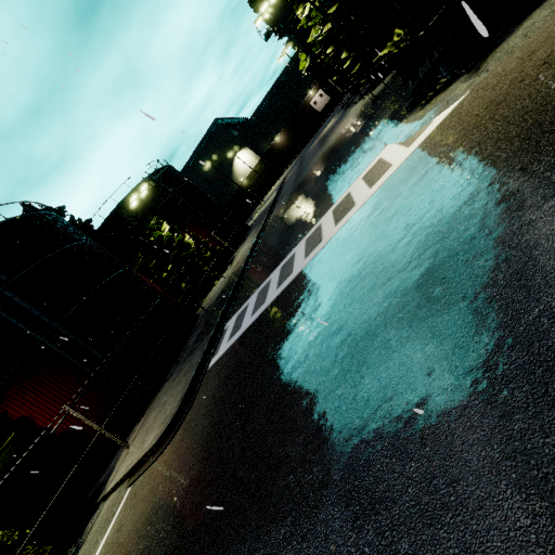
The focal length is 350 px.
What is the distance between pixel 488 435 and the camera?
277cm

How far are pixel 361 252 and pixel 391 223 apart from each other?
0.82 meters

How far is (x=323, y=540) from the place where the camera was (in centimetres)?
344

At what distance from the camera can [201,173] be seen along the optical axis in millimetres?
66147

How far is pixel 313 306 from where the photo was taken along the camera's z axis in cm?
753

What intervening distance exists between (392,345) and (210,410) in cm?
605

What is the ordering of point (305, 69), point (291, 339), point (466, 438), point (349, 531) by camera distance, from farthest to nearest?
point (305, 69)
point (291, 339)
point (349, 531)
point (466, 438)

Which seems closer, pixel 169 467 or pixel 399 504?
pixel 399 504

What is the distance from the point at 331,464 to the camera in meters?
4.00

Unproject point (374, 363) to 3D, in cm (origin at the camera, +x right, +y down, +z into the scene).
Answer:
(121, 107, 449)

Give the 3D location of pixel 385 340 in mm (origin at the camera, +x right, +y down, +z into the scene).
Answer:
(1384, 805, 4601)

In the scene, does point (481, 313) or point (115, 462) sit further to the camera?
point (115, 462)

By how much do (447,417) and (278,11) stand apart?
39196 mm

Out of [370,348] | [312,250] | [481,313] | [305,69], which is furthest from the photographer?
[305,69]

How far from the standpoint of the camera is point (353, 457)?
3776 mm

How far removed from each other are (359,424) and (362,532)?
1054mm

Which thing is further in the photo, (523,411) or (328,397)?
(328,397)

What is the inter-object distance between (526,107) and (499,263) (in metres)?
3.26

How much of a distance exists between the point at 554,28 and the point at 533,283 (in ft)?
20.1

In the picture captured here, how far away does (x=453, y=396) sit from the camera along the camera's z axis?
323 cm

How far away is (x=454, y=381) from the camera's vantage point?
3.32m

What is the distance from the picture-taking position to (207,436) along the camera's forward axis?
7.92 metres

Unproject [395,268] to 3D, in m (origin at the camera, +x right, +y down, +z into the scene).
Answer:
(1.86, -0.16, 5.60)
